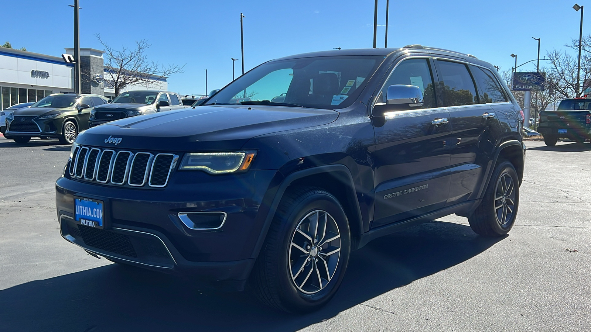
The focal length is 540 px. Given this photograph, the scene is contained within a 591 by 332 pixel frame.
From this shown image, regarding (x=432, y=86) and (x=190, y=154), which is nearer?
(x=190, y=154)

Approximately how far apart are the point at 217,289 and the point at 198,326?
25 cm

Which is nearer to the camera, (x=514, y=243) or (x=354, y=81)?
(x=354, y=81)

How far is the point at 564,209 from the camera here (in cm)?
734

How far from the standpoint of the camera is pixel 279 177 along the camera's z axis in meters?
3.20

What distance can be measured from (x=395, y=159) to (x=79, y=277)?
263 cm

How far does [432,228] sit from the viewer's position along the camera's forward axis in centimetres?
623

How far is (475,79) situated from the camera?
5.46m

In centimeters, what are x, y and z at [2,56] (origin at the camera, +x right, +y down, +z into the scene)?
(-1899, -711, 3475)

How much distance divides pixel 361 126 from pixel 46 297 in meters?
2.52

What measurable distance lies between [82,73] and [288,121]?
142 feet

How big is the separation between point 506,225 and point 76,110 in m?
14.5

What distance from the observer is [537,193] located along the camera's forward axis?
28.8 ft

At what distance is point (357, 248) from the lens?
4.01 metres

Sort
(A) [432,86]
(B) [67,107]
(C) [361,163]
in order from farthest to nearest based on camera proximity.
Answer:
(B) [67,107] → (A) [432,86] → (C) [361,163]

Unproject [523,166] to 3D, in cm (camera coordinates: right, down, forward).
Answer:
(257, 1, 607)

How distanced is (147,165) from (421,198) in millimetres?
2288

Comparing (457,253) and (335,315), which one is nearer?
(335,315)

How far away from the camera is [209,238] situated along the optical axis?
3023 millimetres

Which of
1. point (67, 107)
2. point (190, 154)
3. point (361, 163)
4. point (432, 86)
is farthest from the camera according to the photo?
point (67, 107)

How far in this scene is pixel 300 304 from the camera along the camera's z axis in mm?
3451

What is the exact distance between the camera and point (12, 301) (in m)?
3.68

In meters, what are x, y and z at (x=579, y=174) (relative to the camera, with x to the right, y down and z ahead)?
(6.07, 0.19, 11.46)
